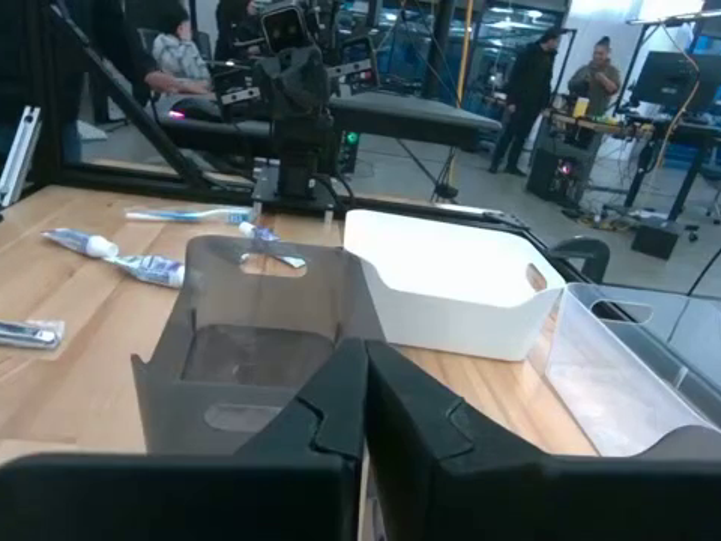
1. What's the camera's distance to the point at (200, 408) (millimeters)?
234mm
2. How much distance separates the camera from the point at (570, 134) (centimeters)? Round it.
423cm
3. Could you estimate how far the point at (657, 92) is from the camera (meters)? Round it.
3.93m
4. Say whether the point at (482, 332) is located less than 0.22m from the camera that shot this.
no
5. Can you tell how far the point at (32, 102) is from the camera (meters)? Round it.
0.63m
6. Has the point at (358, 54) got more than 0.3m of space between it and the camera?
yes
